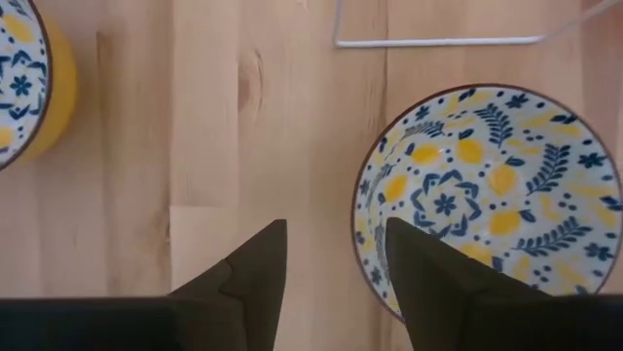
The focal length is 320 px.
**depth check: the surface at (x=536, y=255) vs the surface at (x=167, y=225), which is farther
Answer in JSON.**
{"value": "surface at (x=167, y=225)"}

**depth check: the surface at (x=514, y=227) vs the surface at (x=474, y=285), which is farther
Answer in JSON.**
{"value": "surface at (x=514, y=227)"}

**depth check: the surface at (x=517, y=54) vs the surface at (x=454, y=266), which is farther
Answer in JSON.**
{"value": "surface at (x=517, y=54)"}

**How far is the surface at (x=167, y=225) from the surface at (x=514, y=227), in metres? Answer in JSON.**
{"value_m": 0.210}

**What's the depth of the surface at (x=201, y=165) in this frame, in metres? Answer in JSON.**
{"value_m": 0.200}

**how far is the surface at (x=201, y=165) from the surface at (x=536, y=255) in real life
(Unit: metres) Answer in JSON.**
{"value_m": 0.198}

